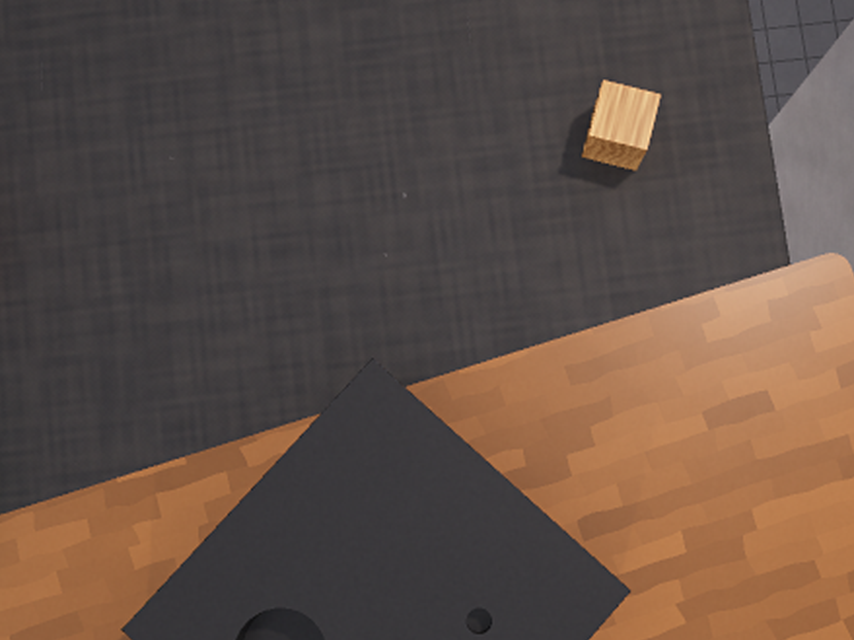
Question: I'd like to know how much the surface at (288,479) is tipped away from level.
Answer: 0 degrees.

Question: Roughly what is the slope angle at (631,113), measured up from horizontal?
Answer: 0 degrees.

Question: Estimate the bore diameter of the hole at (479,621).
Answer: 1.2 centimeters.

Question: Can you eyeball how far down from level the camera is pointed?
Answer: 78 degrees.

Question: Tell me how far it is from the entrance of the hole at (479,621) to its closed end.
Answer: 1.0 centimeters.

